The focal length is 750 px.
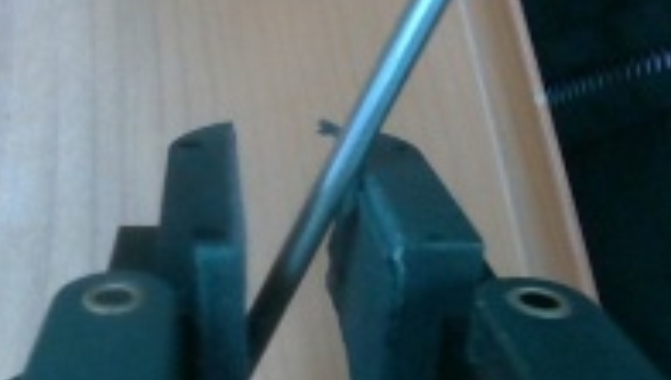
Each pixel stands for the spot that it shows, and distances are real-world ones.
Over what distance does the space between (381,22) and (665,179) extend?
7.9 cm

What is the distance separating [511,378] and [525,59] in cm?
12.2

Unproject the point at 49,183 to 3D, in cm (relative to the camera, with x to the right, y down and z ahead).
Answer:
(-6.8, -0.2, 17.0)

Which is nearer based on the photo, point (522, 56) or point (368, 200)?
point (368, 200)

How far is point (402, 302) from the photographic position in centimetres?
8.4

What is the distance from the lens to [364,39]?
0.628ft

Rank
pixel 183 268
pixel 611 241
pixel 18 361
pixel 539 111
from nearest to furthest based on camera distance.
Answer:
1. pixel 183 268
2. pixel 18 361
3. pixel 539 111
4. pixel 611 241

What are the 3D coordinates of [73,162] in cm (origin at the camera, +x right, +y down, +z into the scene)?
(-6.3, -0.7, 17.3)

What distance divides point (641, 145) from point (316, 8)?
0.09m

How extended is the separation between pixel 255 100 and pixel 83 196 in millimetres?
47

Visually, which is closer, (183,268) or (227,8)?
(183,268)

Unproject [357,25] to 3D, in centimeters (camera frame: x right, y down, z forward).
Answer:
(0.5, -4.1, 19.3)

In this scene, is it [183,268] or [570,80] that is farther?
[570,80]

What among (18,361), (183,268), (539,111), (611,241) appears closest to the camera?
(183,268)

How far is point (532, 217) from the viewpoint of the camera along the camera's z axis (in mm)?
178

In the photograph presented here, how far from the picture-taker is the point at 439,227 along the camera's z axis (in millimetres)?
86

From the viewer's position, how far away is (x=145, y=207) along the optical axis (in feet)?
0.56

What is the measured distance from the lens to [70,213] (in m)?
0.17

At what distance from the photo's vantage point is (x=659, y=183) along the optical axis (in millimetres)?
194

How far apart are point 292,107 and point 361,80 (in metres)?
0.02

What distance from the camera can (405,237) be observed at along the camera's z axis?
0.08 metres

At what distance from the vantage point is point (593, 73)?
20.0cm
